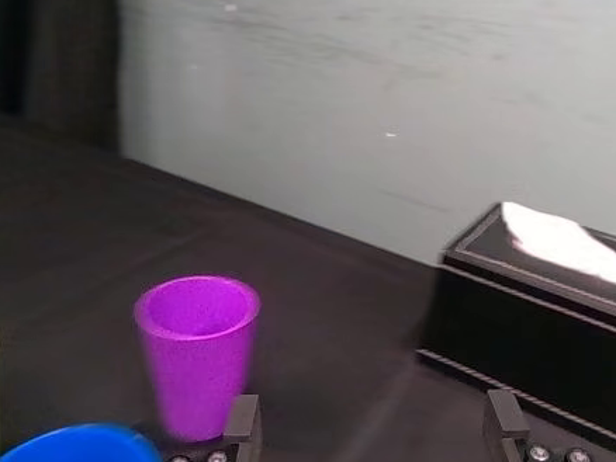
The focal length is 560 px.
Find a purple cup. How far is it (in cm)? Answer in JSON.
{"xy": [196, 320], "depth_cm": 34.6}
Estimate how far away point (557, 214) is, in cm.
71.7
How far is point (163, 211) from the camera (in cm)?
59.7
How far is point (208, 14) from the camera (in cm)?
91.5
